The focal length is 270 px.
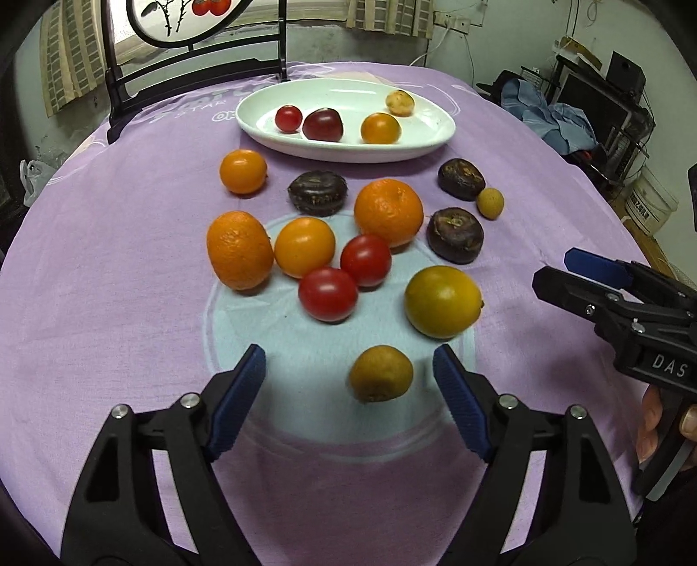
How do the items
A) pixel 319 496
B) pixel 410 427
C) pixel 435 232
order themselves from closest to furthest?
pixel 319 496, pixel 410 427, pixel 435 232

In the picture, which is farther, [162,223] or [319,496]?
[162,223]

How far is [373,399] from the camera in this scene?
4.36 inches

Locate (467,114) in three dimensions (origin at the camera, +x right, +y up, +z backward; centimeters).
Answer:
(19.3, 26.2, -34.5)

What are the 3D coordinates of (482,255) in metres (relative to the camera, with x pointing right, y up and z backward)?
(0.099, 0.015, -0.181)

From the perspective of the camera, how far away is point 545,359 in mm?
133

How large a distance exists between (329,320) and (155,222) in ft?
0.557

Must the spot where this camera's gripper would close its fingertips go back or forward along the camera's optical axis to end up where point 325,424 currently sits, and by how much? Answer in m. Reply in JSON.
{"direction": "back", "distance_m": 0.019}

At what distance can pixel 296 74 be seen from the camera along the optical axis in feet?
1.405

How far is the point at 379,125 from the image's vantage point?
0.719 feet

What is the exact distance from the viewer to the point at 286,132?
0.254 meters

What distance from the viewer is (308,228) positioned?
0.143m

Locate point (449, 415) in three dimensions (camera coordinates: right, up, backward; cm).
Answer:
(5.1, -7.0, -11.6)

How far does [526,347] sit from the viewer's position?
0.139m

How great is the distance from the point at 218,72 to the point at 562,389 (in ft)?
2.061

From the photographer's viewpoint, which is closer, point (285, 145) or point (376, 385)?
point (376, 385)

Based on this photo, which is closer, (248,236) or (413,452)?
(413,452)

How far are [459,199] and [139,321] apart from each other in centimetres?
26.8

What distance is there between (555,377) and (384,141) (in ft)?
0.782

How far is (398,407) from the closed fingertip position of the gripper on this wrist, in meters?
0.040

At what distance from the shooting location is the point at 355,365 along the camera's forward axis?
0.377 feet

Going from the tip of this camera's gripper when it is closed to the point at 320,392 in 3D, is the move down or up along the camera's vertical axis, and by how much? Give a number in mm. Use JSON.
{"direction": "down", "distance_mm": 21}

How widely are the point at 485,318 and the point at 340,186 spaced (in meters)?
0.133

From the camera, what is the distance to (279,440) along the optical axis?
10.4 cm

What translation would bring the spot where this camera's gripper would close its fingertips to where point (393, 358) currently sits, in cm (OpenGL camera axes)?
(2.0, -0.1, 1.9)

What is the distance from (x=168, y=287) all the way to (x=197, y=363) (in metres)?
0.059

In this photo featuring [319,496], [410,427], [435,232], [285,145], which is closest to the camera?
[319,496]
